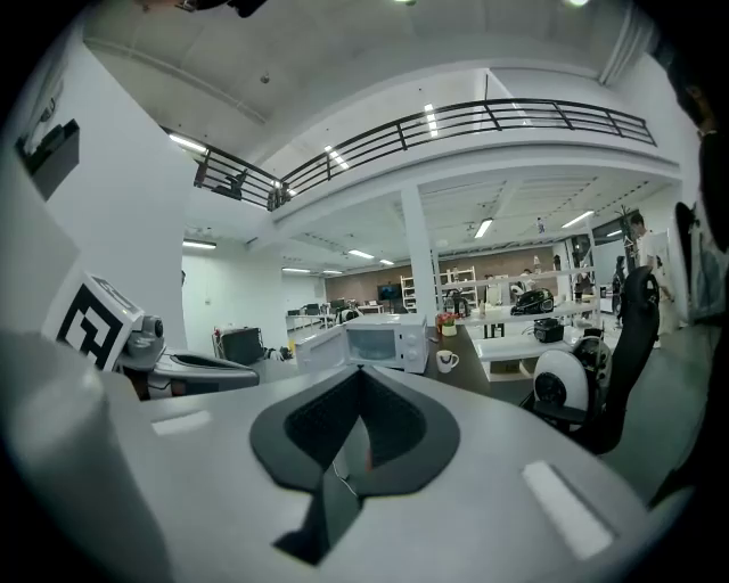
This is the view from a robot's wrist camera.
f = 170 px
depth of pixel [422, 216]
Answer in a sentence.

The camera's distance to pixel [422, 216] comes out to 5.6 ft.

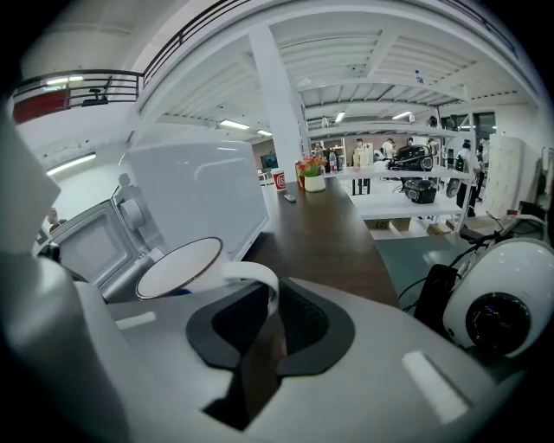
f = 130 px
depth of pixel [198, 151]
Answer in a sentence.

The camera's distance to pixel [198, 151] comes out to 0.6 ft.

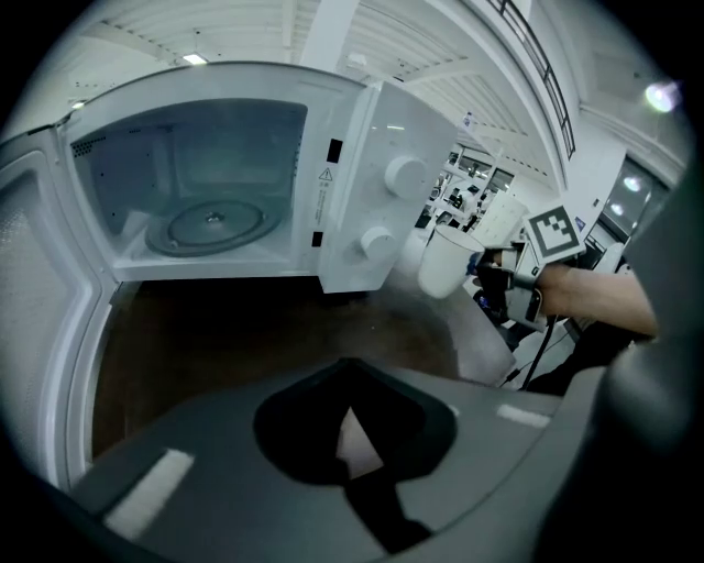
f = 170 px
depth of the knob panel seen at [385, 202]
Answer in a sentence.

The camera's distance to the knob panel seen at [385, 202] comes out to 0.5 ft.

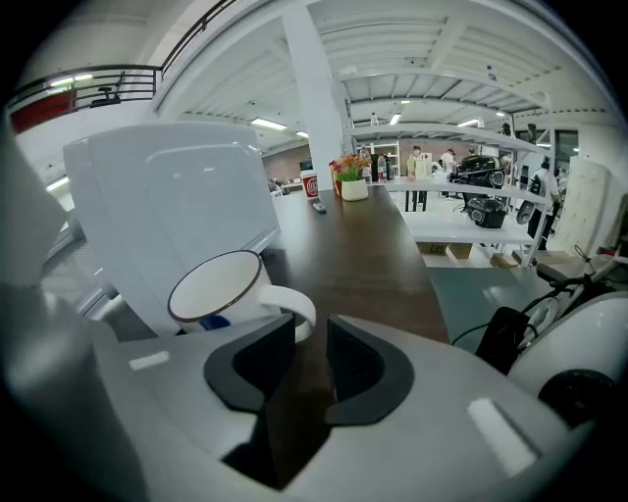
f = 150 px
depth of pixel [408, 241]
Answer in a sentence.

The camera's distance to pixel [408, 241] comes out to 0.8 ft.

